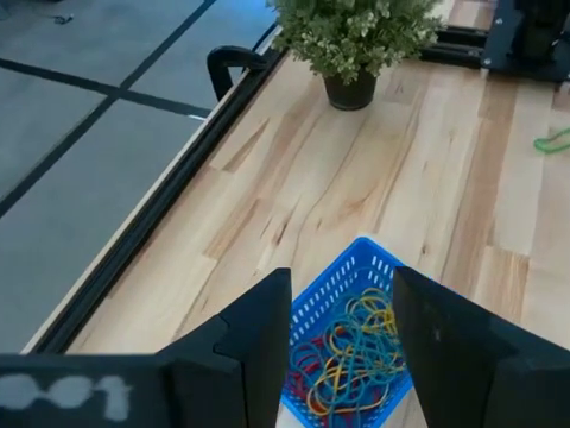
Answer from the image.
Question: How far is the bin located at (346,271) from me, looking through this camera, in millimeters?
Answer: about 365 millimeters

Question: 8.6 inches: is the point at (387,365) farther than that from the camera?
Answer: yes

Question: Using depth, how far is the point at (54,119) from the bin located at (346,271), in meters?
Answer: about 2.132 meters

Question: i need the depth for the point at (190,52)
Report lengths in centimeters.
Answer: about 221.2 centimeters

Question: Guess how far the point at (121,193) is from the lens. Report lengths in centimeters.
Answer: about 166.2 centimeters

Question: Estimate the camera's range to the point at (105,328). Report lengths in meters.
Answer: about 0.407 meters

